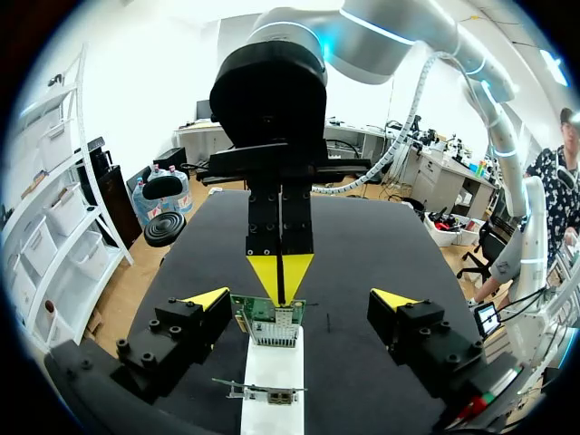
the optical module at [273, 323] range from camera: 17.3 cm
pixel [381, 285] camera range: 33.7 cm
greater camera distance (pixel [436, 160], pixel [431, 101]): pixel [431, 101]
